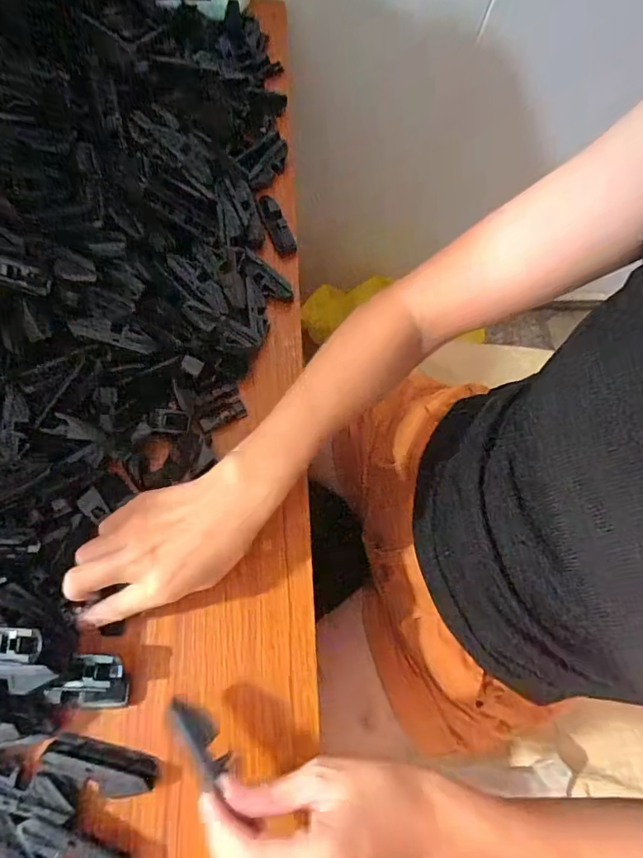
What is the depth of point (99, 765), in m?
0.293
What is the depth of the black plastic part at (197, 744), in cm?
27.6
